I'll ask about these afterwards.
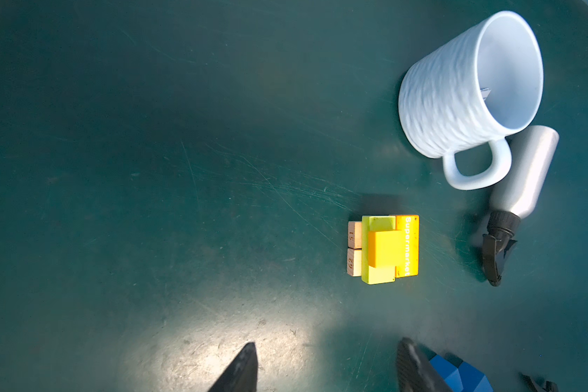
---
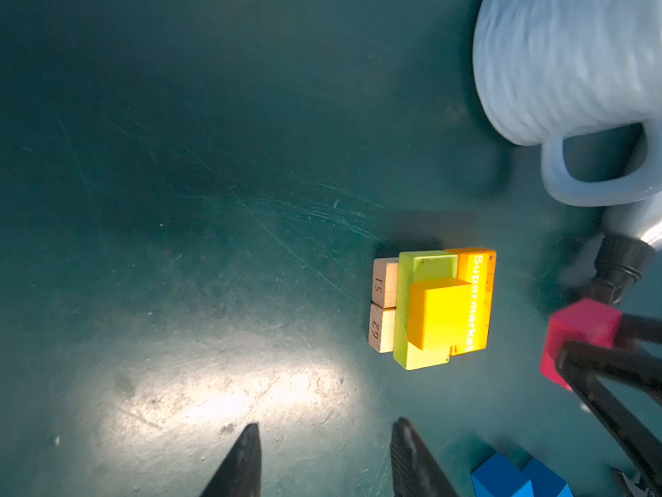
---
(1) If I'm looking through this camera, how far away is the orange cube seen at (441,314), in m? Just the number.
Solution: 0.160
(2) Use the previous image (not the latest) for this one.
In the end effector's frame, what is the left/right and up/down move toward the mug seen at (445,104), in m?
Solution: right by 0.107, up by 0.077
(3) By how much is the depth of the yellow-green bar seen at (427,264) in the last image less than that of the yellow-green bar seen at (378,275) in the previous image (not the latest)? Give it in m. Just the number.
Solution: 0.053
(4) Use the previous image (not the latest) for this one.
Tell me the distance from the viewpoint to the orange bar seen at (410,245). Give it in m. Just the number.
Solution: 0.236
